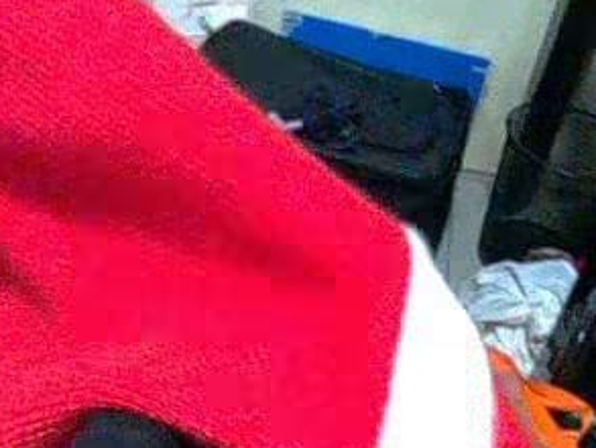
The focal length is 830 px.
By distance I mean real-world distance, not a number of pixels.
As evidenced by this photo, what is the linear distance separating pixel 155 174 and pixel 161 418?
0.03 metres

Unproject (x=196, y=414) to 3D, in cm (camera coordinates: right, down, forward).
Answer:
(-1.0, 1.8, 7.8)

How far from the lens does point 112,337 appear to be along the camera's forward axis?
0.09 m

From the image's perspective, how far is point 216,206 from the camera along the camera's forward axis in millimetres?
92

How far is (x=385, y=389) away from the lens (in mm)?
84

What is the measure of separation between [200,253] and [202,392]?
1.9 cm

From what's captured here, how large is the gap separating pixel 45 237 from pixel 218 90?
28 millimetres

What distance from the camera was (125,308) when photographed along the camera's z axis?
9.5 centimetres

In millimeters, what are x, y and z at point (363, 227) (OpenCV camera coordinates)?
(7, 0, 93)

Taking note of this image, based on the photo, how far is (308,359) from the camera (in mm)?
85

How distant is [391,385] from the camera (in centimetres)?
8.4

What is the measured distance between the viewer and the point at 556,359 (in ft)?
3.22

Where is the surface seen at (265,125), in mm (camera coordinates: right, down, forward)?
(-4, -11, 95)

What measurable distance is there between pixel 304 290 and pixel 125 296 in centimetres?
2.1

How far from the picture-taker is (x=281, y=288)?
3.62 inches

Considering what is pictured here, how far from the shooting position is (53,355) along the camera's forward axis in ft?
0.31

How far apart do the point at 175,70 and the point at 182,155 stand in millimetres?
10
